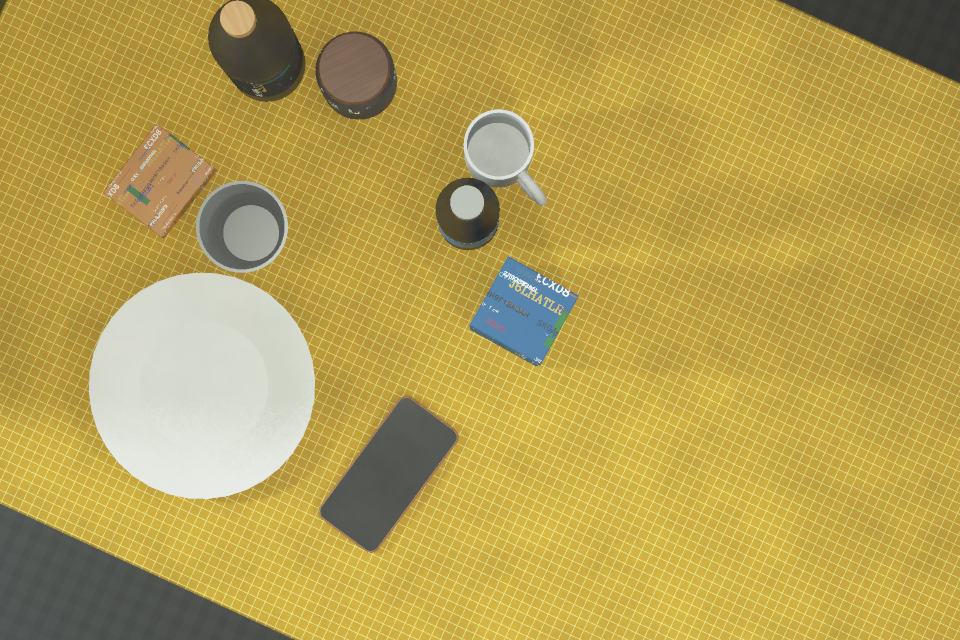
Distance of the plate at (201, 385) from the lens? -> Approx. 8.0 feet.
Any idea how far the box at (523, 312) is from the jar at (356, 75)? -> Approx. 0.9 feet.
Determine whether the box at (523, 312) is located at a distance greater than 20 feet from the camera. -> No.
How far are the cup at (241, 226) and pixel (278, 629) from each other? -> Approx. 1.3 feet.
